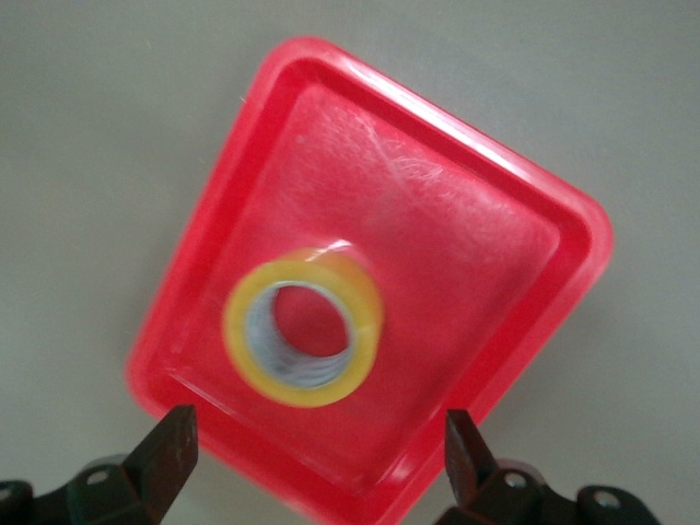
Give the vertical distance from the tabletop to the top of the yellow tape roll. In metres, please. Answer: about 0.058 m
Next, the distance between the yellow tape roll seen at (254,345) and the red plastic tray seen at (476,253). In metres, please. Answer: about 0.180 m
